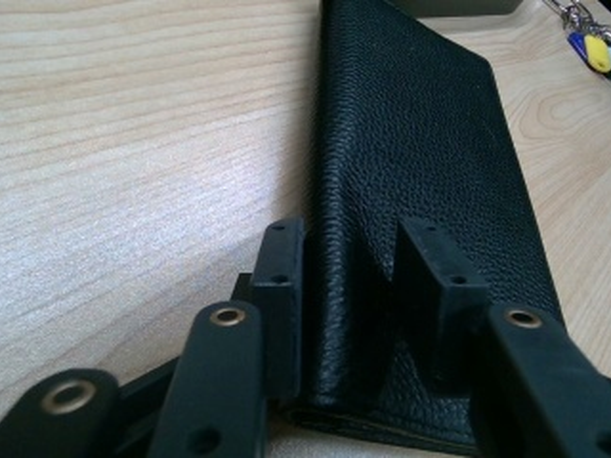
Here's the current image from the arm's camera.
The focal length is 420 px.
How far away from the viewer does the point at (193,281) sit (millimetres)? Estimated at 107 mm.
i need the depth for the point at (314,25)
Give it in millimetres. About 196 mm from the camera.
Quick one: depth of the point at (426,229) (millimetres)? Its depth is about 93 mm.
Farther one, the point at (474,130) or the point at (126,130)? The point at (474,130) is further.
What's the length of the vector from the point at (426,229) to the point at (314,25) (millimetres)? 143 mm or so.
